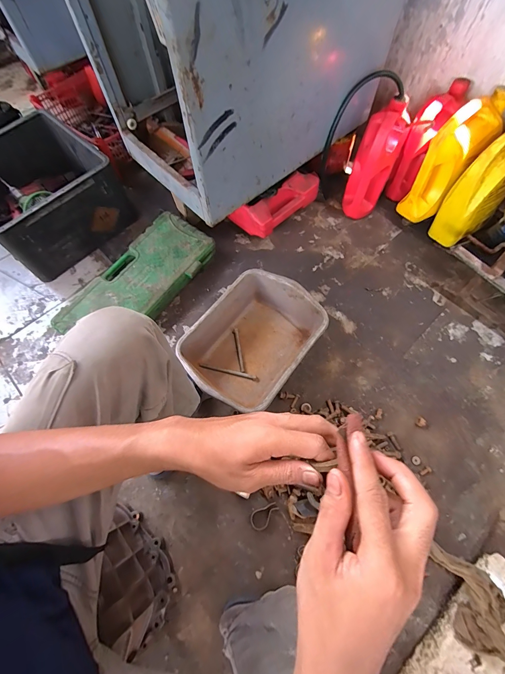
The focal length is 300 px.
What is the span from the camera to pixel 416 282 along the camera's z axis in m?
0.931

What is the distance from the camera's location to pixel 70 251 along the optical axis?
93.2 cm

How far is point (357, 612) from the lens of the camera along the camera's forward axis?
7.02 inches

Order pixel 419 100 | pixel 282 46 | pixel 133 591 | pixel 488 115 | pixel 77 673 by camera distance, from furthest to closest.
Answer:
pixel 419 100, pixel 488 115, pixel 282 46, pixel 133 591, pixel 77 673

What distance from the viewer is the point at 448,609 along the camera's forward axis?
0.623 m

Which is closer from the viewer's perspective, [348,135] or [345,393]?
[345,393]

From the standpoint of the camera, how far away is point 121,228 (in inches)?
40.31

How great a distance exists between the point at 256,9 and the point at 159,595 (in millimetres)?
1049

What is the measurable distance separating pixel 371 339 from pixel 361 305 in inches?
4.38

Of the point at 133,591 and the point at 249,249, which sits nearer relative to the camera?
the point at 133,591

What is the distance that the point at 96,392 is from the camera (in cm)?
33.5

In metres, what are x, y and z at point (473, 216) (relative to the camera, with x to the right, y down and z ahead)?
(0.632, -0.344, 0.870)

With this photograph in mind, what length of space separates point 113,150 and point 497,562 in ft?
5.288

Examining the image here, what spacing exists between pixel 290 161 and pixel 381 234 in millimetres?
395

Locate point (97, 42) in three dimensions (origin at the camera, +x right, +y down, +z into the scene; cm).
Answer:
(-34.9, -66.2, 68.5)

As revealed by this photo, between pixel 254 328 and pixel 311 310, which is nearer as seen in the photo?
pixel 311 310

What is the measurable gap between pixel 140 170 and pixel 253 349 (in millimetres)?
839

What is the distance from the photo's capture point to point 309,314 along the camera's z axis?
2.618 ft

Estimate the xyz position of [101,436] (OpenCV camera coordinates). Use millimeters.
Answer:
(-139, 91, 281)

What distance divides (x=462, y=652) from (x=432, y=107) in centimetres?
124.4

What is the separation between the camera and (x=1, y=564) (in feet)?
0.941

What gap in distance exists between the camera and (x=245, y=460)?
0.248 m

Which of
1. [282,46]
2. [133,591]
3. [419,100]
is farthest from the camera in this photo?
[419,100]
